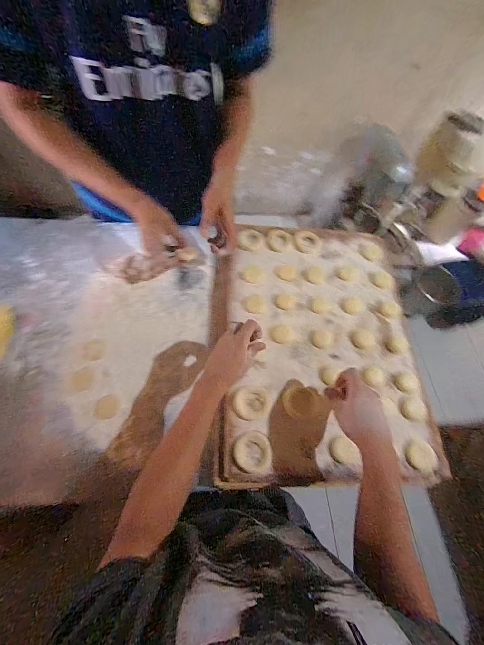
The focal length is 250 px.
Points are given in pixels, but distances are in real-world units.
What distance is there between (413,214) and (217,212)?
1.75 meters

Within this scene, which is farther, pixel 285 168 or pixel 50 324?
pixel 285 168

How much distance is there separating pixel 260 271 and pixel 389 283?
31.8cm

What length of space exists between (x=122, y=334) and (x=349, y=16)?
194.7 centimetres

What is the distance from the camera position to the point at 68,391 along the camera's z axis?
51.0cm

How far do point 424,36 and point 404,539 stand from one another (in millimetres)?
2079

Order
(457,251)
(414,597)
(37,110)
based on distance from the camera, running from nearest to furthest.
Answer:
(414,597) → (37,110) → (457,251)

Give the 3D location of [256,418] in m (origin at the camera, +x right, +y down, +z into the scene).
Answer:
(0.027, 0.179, 0.479)

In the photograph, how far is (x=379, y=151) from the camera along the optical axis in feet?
4.39

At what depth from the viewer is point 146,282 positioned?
63.0 cm

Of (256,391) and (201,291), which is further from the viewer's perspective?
(201,291)

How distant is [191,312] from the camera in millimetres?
613

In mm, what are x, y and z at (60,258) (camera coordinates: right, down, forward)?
(-454, -161, 637)

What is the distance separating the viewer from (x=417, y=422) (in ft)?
1.65

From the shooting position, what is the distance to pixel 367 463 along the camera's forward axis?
37.2 cm

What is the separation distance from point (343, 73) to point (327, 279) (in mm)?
1594

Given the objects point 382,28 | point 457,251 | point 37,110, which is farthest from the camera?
point 457,251

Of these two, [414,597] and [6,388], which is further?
[6,388]

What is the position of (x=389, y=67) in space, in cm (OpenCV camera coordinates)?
(83.0, -143.5, 143.2)

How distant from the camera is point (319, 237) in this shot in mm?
680

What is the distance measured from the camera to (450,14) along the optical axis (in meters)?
1.18

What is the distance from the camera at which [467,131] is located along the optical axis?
1250mm

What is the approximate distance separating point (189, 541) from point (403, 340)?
55.3cm
